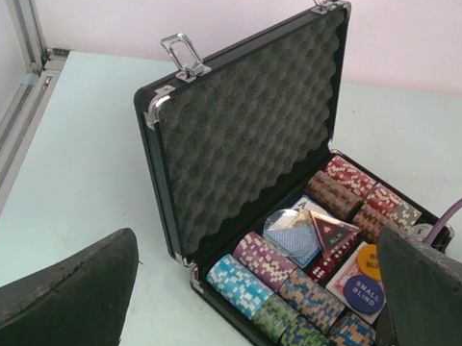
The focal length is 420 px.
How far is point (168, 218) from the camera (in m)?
0.401
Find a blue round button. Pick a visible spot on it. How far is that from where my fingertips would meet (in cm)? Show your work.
Where the fingertips would meet: at (256, 238), depth ≈ 14.9 cm
Blue round button: at (362, 288), depth ≈ 47.9 cm
Forward = object depth - fingertip depth = 47.9 - 14.9 = 33.0 cm
Right of the fingertips ≈ 11.9 cm
Down from the fingertips ≈ 9.8 cm
Straight-line distance = sqrt(forward^2 + right^2 + down^2) = sqrt(33.0^2 + 11.9^2 + 9.8^2) = 36.4 cm
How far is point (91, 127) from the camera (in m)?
0.610
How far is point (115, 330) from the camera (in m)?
0.128
